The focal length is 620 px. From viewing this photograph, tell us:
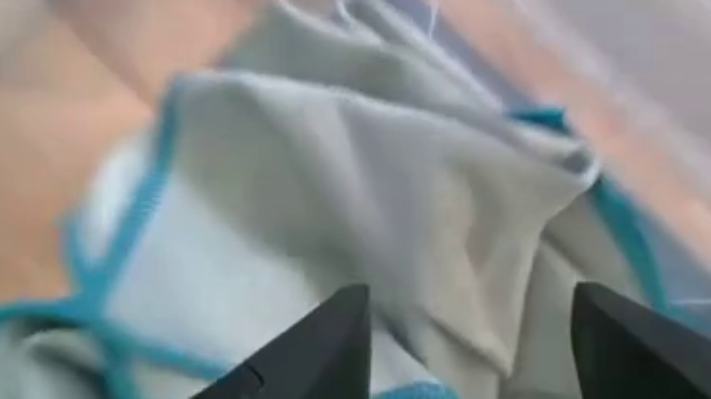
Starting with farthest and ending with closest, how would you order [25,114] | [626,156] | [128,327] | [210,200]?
1. [25,114]
2. [626,156]
3. [210,200]
4. [128,327]

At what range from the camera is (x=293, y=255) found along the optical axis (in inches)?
6.66

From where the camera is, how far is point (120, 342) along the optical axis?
0.149 metres

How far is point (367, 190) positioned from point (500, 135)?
0.037 metres

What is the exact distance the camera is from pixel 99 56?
277 millimetres

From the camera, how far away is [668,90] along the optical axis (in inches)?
9.67

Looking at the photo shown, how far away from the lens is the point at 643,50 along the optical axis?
249 millimetres

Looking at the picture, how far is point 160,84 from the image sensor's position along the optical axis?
0.273 m

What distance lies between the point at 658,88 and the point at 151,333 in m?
0.213

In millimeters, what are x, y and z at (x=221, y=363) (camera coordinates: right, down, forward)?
(-32, 39, 151)

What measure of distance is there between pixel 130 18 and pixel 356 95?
15.7 centimetres

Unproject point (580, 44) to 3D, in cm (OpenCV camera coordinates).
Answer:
(9.5, -6.5, 25.1)

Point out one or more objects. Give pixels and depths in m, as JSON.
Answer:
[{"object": "pale teal-edged towel", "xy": [373, 242], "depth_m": 0.159}]

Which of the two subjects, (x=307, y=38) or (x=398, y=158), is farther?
(x=307, y=38)

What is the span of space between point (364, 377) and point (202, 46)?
0.693 feet

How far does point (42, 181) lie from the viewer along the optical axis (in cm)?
27.5

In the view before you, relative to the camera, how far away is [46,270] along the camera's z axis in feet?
0.888

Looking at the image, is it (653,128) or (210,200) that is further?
(653,128)
